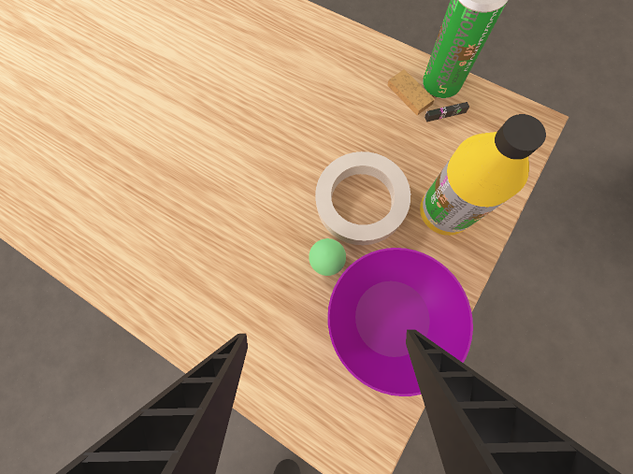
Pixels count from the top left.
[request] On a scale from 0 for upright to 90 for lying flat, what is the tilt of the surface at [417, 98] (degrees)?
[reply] 90
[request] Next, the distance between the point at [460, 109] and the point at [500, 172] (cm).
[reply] 20.4
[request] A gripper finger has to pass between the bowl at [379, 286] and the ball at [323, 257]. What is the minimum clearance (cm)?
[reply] 1.3
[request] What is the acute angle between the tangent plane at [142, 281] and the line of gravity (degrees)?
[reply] 90
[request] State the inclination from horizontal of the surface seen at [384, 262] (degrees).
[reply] 57
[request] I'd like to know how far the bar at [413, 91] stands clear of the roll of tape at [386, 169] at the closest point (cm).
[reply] 8.9
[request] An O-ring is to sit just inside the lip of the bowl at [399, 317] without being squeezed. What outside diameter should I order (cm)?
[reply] 14.1
